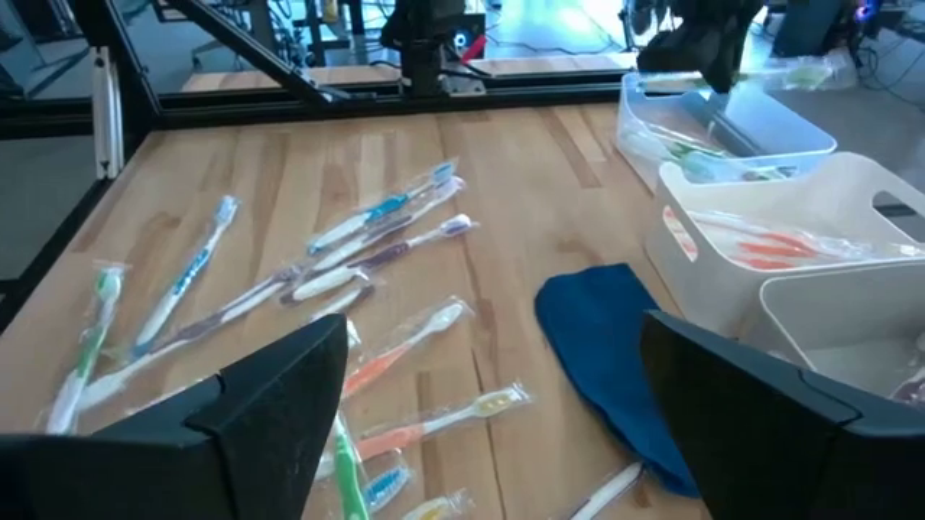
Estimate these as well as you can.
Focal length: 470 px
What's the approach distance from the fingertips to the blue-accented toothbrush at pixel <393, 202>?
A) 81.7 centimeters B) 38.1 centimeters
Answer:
B)
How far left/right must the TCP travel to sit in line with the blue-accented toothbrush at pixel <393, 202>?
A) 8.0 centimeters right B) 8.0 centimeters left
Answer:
B)
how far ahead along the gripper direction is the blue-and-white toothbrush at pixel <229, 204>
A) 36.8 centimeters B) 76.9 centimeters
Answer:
A)
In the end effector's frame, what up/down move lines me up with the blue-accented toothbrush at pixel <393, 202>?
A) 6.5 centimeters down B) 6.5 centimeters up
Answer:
A)
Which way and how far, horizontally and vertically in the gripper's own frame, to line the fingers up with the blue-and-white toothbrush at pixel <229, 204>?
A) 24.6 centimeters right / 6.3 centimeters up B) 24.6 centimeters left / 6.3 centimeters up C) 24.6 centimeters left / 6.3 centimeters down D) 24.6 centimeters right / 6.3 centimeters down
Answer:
C)
